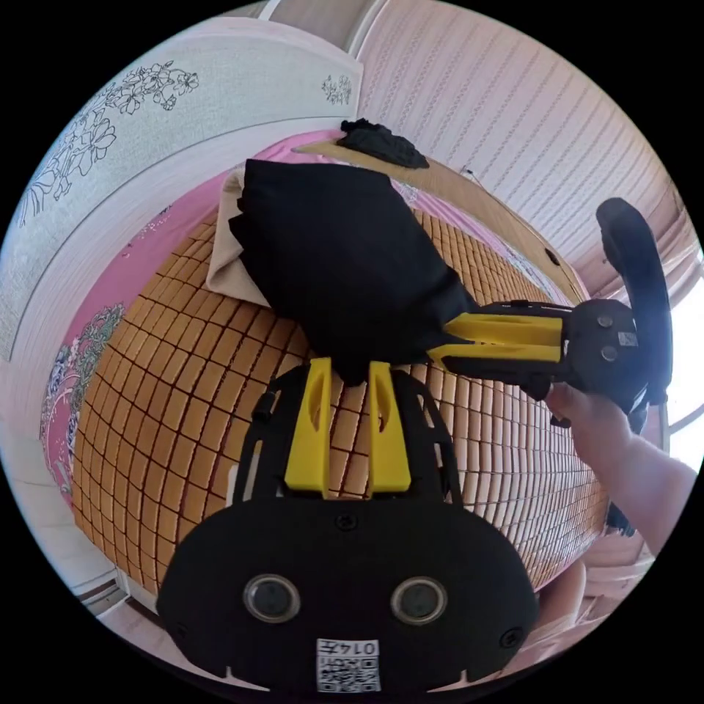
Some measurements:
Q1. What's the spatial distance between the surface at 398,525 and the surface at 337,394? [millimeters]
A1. 203 mm

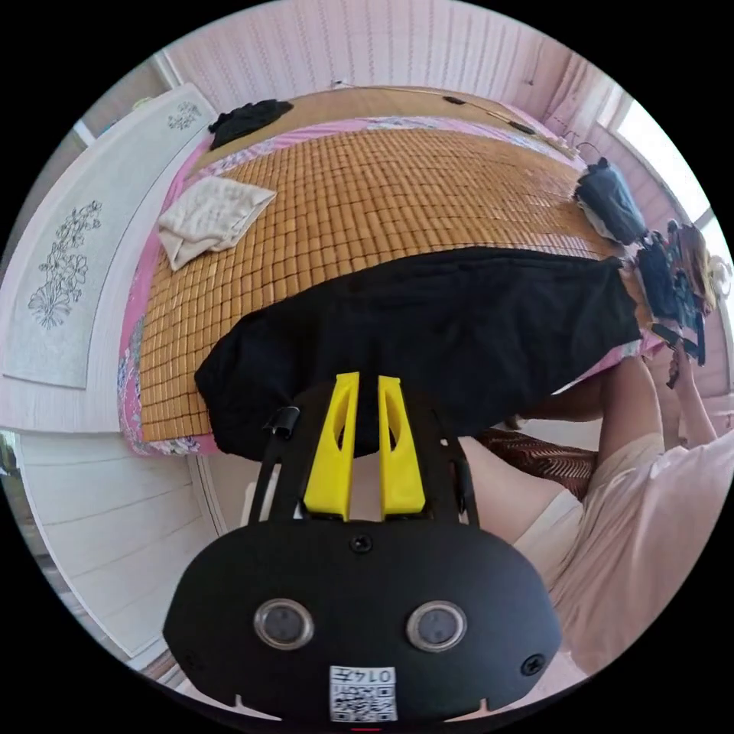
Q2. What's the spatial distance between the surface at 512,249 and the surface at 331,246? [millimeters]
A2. 421 mm

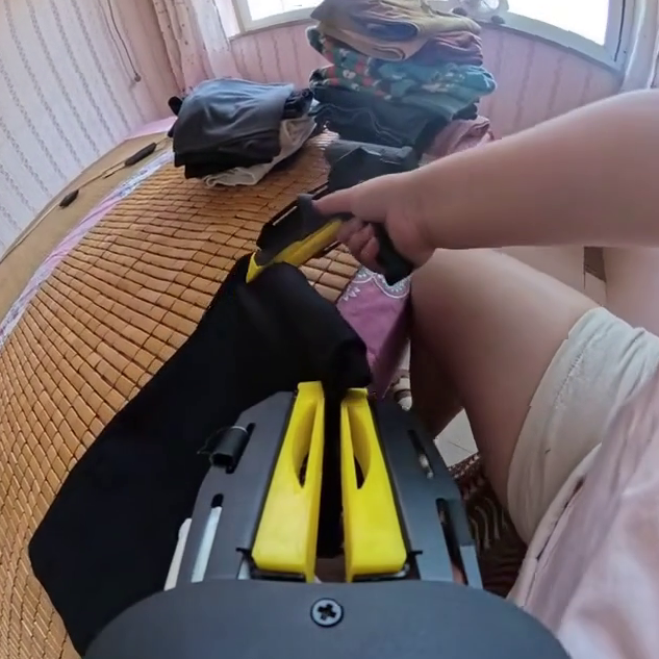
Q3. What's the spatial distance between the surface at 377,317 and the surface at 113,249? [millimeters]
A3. 754 mm

